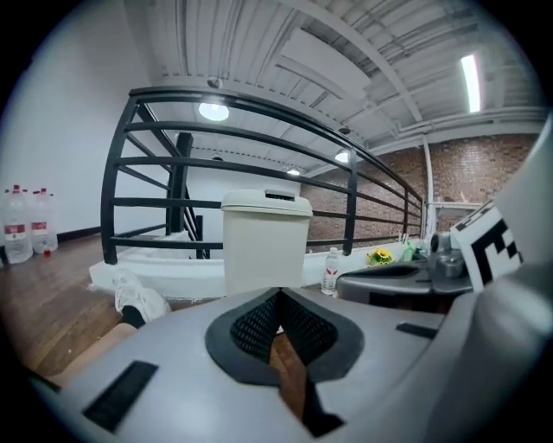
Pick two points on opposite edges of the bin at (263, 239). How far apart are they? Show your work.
Real size ≈ 18.1 cm
Edge pixels: (223, 243), (306, 239)
Apparent size = √((306 - 223)² + (243 - 239)²) = 83 px
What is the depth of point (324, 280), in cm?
56.3
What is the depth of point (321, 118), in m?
2.54
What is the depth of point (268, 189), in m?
0.24
